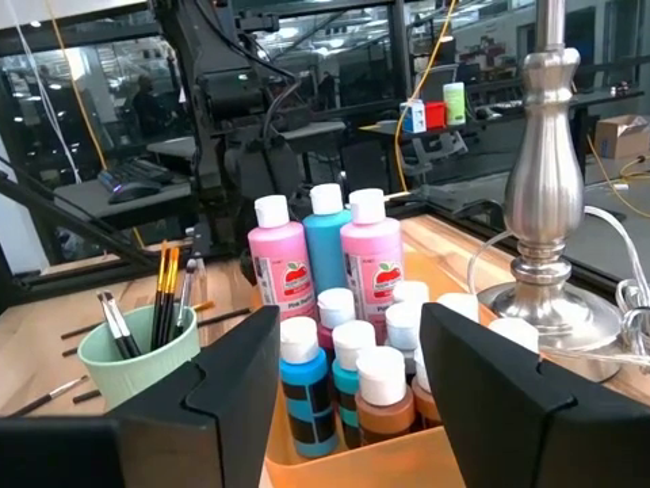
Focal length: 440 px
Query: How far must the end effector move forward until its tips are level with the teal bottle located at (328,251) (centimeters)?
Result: 26.2
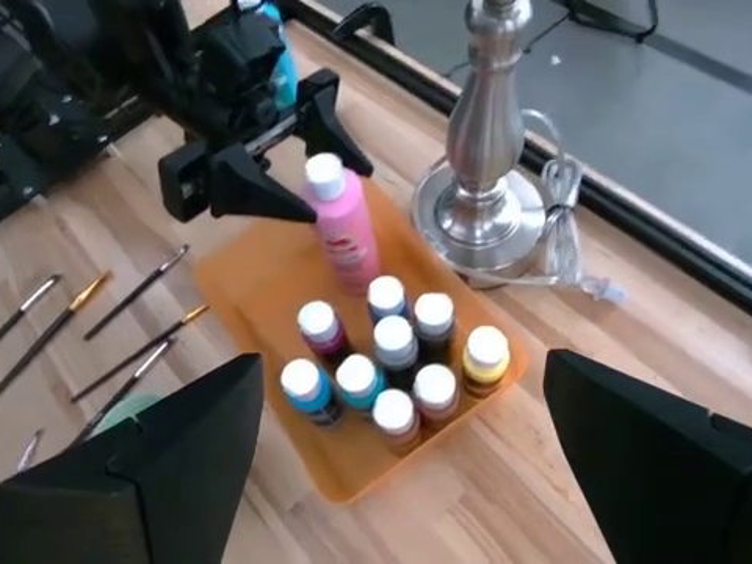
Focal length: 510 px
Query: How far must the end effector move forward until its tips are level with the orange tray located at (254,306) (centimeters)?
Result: 37.5
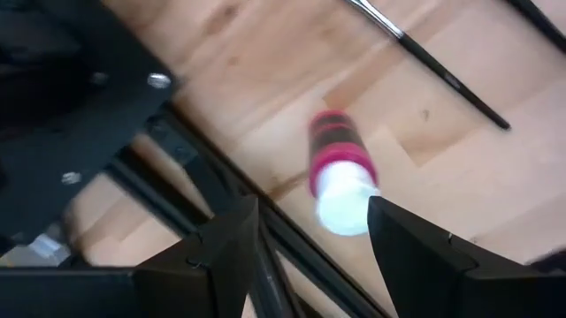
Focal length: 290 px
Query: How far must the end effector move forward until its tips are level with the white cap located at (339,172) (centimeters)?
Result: 2.1
